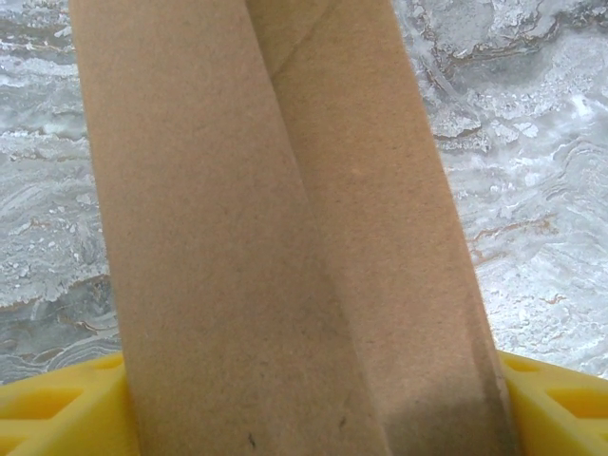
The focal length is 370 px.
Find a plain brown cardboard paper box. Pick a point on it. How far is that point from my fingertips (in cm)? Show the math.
Where the fingertips would meet: at (313, 368), depth ≈ 9.3 cm
Plain brown cardboard paper box: at (241, 332), depth ≈ 6.2 cm
Ahead = object depth - fingertip depth = 6.2 - 9.3 = -3.1 cm
Right of the fingertips ≈ -1.2 cm
Down from the fingertips ≈ -1.8 cm
Total distance = sqrt(ahead^2 + right^2 + down^2) = sqrt((-3.1)^2 + (-1.2)^2 + (-1.8)^2) = 3.8 cm
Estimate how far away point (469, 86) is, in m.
0.272
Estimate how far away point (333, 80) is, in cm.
6.9
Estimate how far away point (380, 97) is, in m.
0.069
